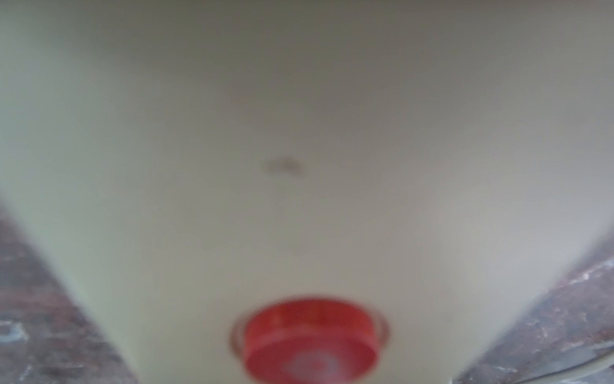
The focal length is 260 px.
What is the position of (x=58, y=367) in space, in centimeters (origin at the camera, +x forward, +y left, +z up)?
(8.1, 8.5, -5.6)

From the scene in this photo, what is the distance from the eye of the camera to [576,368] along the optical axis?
13.9 cm

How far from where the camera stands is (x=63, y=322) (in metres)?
0.069

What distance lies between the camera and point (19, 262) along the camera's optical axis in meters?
0.055

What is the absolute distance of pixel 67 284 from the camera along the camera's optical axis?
0.061m

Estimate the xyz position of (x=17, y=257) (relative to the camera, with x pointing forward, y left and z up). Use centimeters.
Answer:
(5.4, 6.6, -1.4)

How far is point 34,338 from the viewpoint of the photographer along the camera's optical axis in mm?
71

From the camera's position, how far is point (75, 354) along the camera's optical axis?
0.255 feet

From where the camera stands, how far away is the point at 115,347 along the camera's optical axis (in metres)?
0.079

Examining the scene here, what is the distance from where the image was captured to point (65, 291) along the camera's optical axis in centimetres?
6.2

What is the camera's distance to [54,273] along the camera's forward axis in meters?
0.058

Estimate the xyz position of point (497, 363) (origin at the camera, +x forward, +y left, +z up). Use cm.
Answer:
(12.9, -9.1, -7.8)
